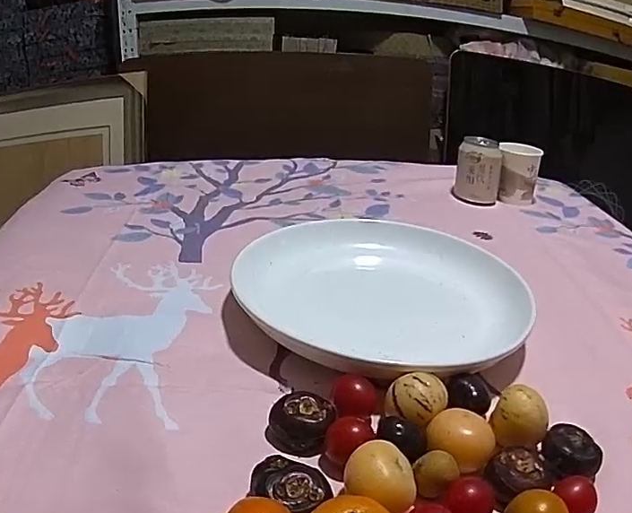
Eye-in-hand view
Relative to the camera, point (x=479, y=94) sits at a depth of 1.49 meters.
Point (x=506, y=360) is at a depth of 0.43 meters.
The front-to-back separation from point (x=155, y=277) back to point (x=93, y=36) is 1.03 meters.
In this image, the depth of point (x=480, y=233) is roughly 0.68 meters.
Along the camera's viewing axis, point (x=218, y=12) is 1.52 meters out.
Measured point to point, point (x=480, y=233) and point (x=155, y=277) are 0.40 meters apart.
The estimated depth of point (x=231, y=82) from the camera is 1.54 meters.
